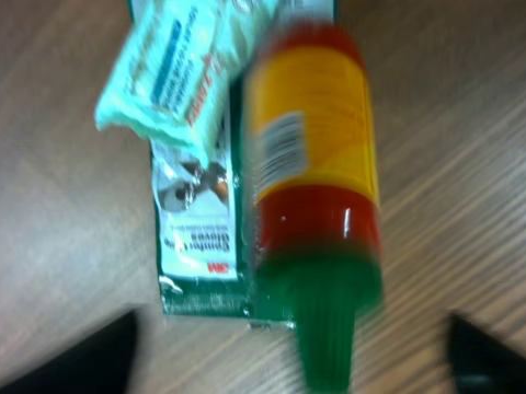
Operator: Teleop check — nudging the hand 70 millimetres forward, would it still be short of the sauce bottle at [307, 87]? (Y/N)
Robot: Y.
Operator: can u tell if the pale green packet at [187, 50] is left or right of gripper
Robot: Left.
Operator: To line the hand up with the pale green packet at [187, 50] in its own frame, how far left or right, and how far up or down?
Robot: Left: 62 millimetres, up: 63 millimetres.
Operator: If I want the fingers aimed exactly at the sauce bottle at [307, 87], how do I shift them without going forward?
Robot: Right: 6 millimetres, up: 50 millimetres.
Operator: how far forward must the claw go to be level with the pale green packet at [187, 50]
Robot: 151 millimetres.
